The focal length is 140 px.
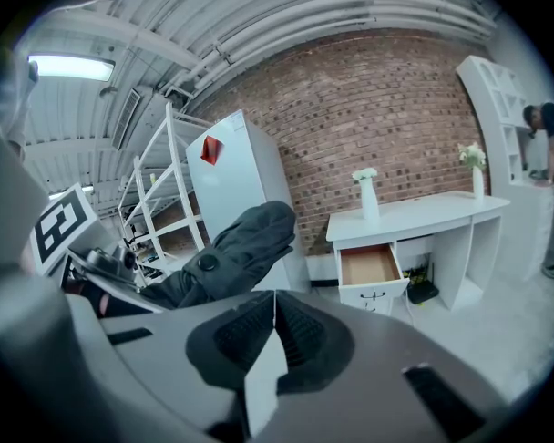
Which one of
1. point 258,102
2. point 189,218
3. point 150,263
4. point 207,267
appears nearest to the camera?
point 207,267

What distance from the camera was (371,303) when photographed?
2.220 feet

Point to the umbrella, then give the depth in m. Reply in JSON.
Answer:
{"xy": [230, 254], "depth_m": 0.116}

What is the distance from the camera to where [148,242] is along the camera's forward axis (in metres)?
2.45

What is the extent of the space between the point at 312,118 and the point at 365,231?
3.415 feet

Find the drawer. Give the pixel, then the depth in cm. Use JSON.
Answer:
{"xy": [367, 265], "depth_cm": 67.9}

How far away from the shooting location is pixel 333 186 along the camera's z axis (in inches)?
43.63

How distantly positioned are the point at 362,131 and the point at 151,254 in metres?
3.88

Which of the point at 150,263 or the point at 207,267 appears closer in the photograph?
the point at 207,267

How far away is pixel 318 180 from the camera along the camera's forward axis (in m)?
1.14

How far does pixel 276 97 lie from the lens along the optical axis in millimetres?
1049

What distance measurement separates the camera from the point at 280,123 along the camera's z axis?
43.82 inches

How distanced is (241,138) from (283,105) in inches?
31.35

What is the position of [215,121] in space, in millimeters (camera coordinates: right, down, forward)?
(-727, -1181, 1331)

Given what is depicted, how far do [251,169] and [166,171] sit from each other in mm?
764

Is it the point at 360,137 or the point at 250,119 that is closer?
the point at 360,137

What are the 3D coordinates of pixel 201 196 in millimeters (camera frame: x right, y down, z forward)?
(-504, -168, 846)

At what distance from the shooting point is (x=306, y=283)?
1221mm

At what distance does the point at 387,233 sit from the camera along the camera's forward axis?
51.9 centimetres
